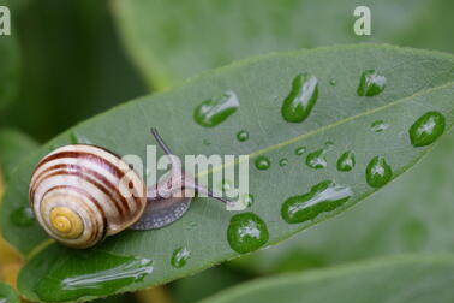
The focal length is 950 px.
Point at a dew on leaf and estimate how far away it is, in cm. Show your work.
Position in the image: (315, 202)
Opposite edges: (281, 215), (350, 188)
Size in the image = sqrt((350 - 281)**2 + (215 - 188)**2) = 74 px
Actual size ~ 1.1 cm
Depth = focal length * actual size / size in the image = 950 * 1.1 / 74 = 14.1 cm
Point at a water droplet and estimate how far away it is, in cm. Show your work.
Position in the image: (109, 275)
Opposite edges: (60, 286), (151, 266)
Size in the image = sqrt((151 - 60)**2 + (286 - 266)**2) = 93 px
Actual size ~ 1.5 cm
Depth = focal length * actual size / size in the image = 950 * 1.5 / 93 = 15.3 cm
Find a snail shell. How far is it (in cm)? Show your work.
Position in the image: (85, 195)
Opposite edges: (29, 190), (145, 198)
Size in the image = sqrt((145 - 29)**2 + (198 - 190)**2) = 116 px
Actual size ~ 2.0 cm
Depth = focal length * actual size / size in the image = 950 * 2.0 / 116 = 16.4 cm
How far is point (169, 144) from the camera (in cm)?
15.7
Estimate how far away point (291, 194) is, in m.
0.150
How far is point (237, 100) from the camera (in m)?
0.155
